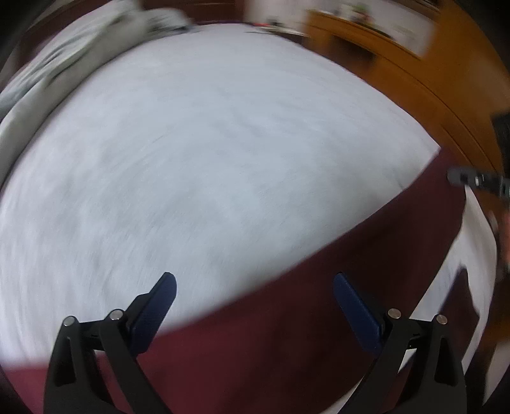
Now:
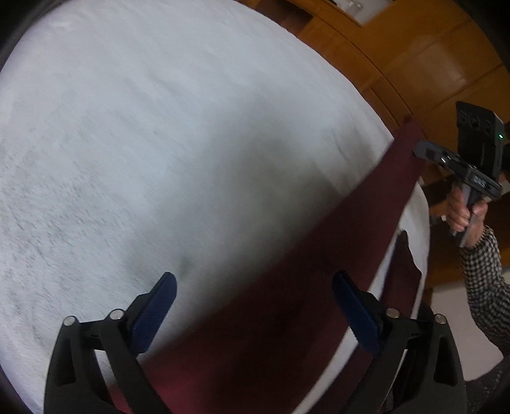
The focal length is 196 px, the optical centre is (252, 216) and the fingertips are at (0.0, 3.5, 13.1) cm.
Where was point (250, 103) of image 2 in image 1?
[321, 146]
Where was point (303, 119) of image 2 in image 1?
[367, 159]
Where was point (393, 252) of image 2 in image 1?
[450, 289]
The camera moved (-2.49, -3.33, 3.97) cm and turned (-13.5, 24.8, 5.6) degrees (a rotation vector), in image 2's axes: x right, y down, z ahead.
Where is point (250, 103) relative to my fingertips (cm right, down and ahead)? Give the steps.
In image 1: (321, 146)
Lens distortion: too large to triangulate
Depth by eye ≈ 22.7 cm
Right of the camera ≈ -0.3 cm
Down from the camera ≈ -14.9 cm
From the fingertips = (right, down, depth) - fingertips = (-0.3, -14.9, 22.7) - (0.0, 3.5, 13.1) = (-0.3, -18.4, 9.6) cm
Between the fingers? no
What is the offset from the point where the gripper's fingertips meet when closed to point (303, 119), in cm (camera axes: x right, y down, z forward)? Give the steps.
In image 1: (367, 159)
Lens distortion: too large to triangulate
Depth by eye ≈ 26.7 cm
Right of the camera ≈ 7.8 cm
Down from the camera ≈ -14.8 cm
From the fingertips = (right, down, depth) - fingertips = (7.8, -14.8, 26.7) - (0.0, 3.5, 13.1) = (7.8, -18.3, 13.6) cm
Between the fingers? no
